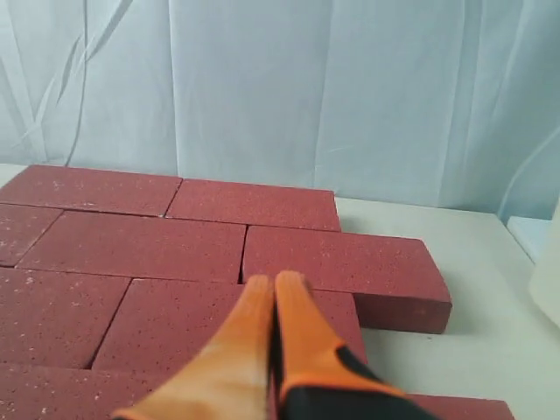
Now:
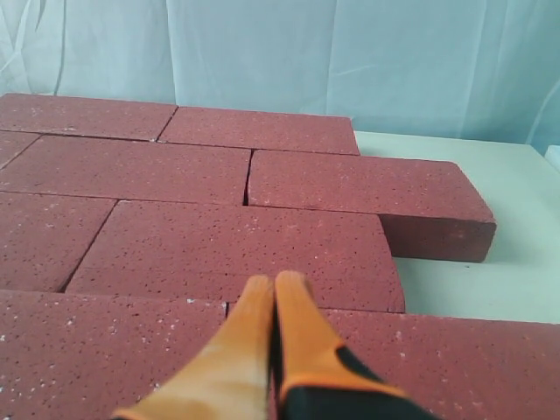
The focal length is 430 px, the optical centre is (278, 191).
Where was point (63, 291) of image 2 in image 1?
[90, 368]
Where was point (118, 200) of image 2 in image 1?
[132, 279]
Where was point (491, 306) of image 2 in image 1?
[446, 376]
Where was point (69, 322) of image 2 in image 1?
[96, 397]
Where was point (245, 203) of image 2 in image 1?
[240, 281]
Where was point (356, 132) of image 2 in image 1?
[340, 200]
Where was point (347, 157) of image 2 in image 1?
[329, 234]
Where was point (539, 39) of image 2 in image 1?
[499, 127]
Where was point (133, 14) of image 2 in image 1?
[145, 95]
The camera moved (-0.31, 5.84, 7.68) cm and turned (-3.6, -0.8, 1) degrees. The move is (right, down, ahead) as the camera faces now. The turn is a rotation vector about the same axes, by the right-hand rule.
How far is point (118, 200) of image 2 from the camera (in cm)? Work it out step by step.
Match in image 1: (132, 279)
Lens distortion: small
Corrected for the turn = (132, 279) rotated by (3.6, 0.8, -1) degrees = (142, 253)
Parallax in y = 253 − 200 = 53 px
Pixels from centre = 253 − 191 = 62 px
Depth = (focal length × move down − pixels from centre × move ahead) / parallax = (430 × 5.84 − 62 × 7.68) / 53 = (2511.2 − 476.16) / 53 = 2035.04 / 53 = 38.4 cm
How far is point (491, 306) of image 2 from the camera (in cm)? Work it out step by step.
Match in image 1: (446, 376)
Lens distortion: small
Corrected for the turn = (446, 376) rotated by (3.6, 0.8, -1) degrees = (452, 343)
Parallax in x = 452 − 491 = -39 px
Pixels from centre = 452 − 278 = 174 px
Depth = (focal length × move right − pixels from centre × move ahead) / parallax = (430 × (-0.31) − 174 × 7.68) / (-39) = (-133.3 − 1336.32) / (-39) = -1469.62 / (-39) = 37.7 cm
